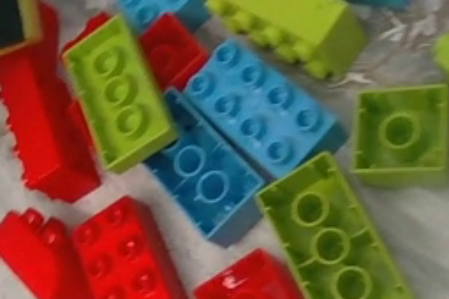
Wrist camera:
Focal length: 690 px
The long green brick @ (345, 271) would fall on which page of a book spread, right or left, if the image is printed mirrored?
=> Left.
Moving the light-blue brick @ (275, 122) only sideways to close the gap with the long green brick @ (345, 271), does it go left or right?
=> Right.
